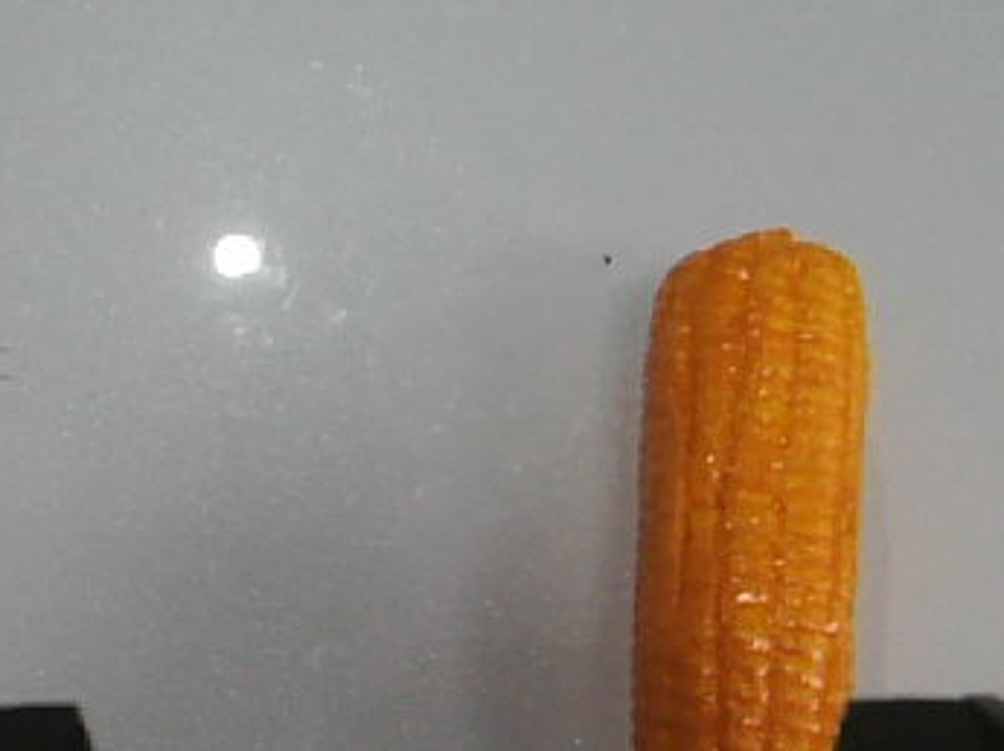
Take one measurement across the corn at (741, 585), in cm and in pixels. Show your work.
Physical span ≈ 3.8 cm
Opposite edges: (638, 581), (853, 591)
Span in the image = √((853 - 638)² + (591 - 581)²) = 215 px
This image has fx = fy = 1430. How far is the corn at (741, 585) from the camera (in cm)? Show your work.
Distance = focal length · physical span / span in the image = 1430 · 3.8 / 215 = 25.3 cm
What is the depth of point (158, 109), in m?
0.35
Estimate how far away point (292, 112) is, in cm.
35.2
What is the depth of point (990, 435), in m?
0.31
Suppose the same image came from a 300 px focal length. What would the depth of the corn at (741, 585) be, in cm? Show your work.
Distance = focal length · physical span / span in the image = 300 · 3.8 / 215 = 5.3 cm
